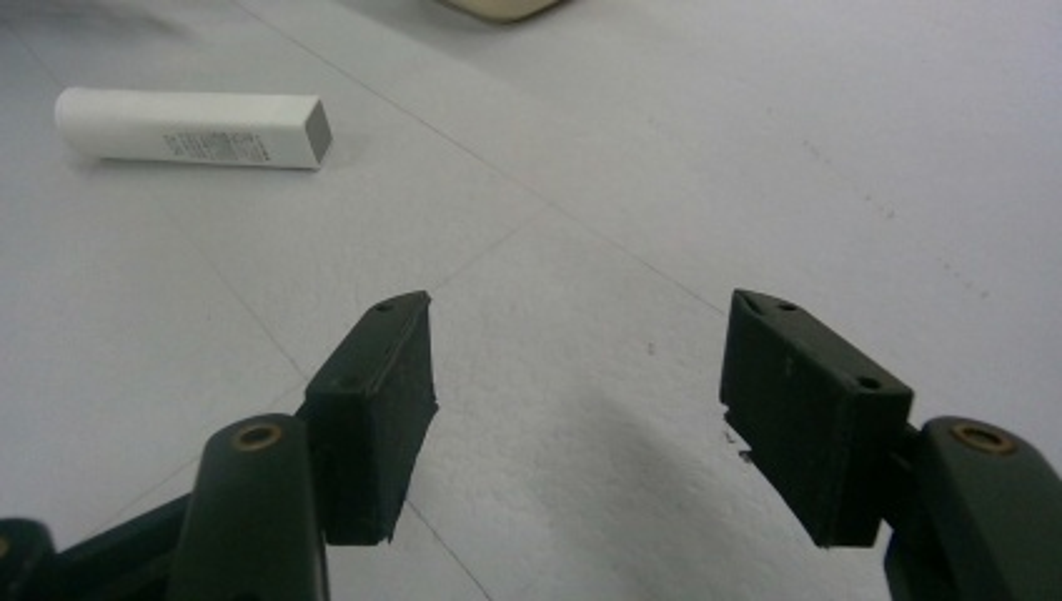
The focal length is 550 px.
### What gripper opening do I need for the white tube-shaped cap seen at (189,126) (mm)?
24 mm.

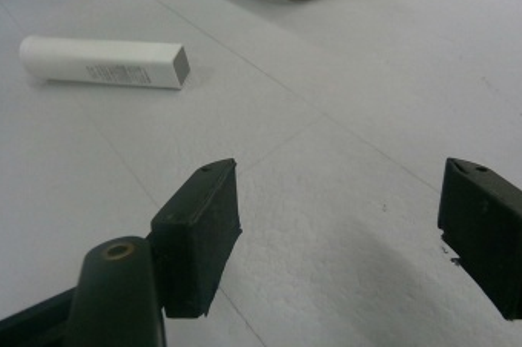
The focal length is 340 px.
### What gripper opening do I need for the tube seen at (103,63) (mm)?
24 mm.

